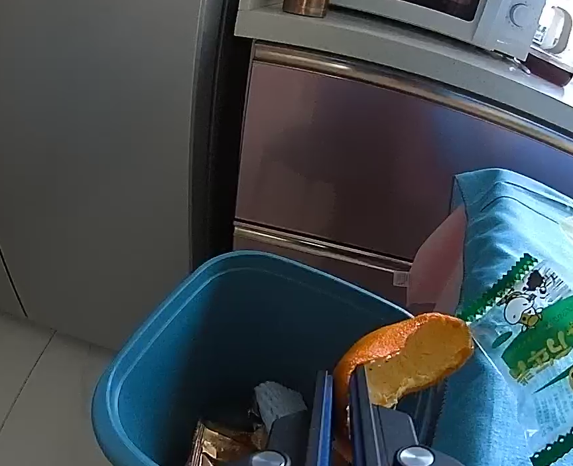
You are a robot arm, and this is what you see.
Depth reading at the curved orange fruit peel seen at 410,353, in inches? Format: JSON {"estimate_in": 5.1}
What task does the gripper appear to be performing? It appears to be disposing of a piece of orange peel in a waste bin.
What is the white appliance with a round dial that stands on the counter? It appears to be a microwave oven.
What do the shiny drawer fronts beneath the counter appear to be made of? They appear to be made of metal.
